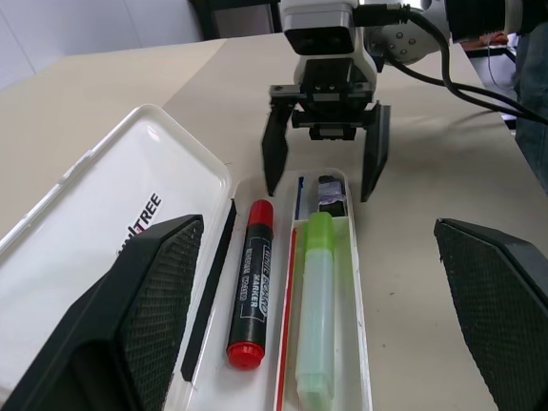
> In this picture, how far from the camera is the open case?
17.4 cm
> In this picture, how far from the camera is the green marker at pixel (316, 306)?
19.4 cm
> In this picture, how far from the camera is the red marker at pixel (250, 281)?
21.3 cm
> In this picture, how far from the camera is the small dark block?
27.4 cm
